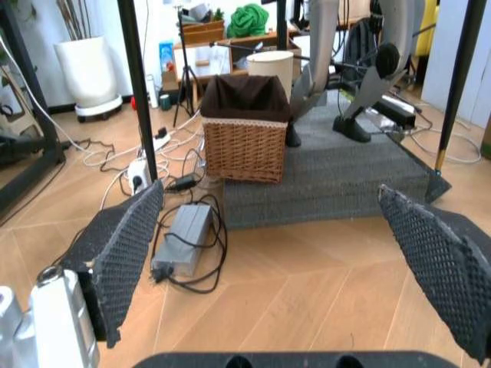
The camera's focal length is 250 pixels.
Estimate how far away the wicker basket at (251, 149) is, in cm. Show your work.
Actual span ≈ 29.1 cm
Edges: (205, 146), (283, 152)
Span in the image = √((283 - 205)² + (152 - 146)²) = 78 px
Distance from the camera = focal length × actual span / span in the image = 250 × 29.1 / 78 = 93.3 cm
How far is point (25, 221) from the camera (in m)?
1.16
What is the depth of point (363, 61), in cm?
200.5
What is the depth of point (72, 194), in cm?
130.6
